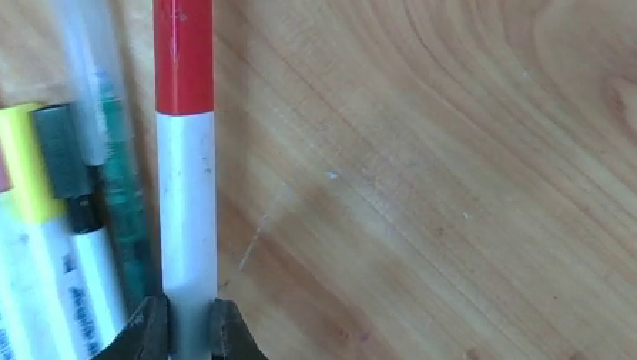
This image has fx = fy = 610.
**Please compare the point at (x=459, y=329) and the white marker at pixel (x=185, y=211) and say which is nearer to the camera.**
the white marker at pixel (x=185, y=211)

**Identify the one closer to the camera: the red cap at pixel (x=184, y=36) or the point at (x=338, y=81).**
the red cap at pixel (x=184, y=36)

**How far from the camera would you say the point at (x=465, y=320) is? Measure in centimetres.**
17.0 cm

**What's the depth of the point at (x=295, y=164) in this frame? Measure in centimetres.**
15.9 cm

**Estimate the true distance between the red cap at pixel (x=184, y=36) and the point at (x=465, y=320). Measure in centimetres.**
10.5 cm

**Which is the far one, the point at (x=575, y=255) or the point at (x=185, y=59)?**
the point at (x=575, y=255)

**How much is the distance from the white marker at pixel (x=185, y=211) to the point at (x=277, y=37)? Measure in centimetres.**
5.0 cm

